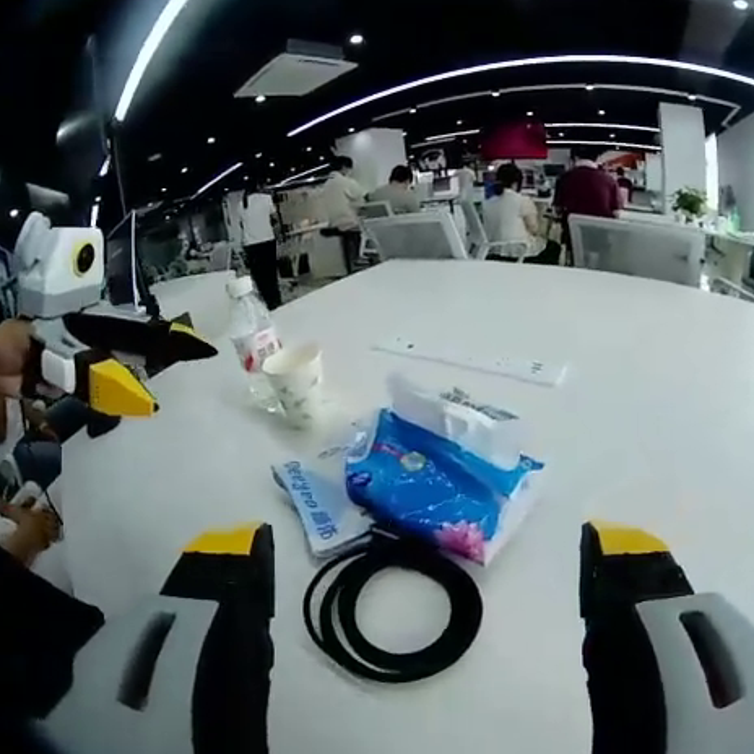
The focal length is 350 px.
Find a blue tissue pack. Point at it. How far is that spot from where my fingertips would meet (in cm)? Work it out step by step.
Where the fingertips would meet: at (447, 515), depth ~ 12.8 cm
Blue tissue pack: at (442, 486), depth ~ 23.5 cm
Ahead = object depth - fingertip depth = 23.5 - 12.8 = 10.7 cm
Right of the fingertips ~ 0.6 cm
Down from the fingertips ~ 2.4 cm
Distance = sqrt(ahead**2 + right**2 + down**2) = sqrt(10.7**2 + 0.6**2 + 2.4**2) = 11.0 cm
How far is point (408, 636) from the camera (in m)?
0.180
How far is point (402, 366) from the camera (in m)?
0.501
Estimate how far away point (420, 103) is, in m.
4.096
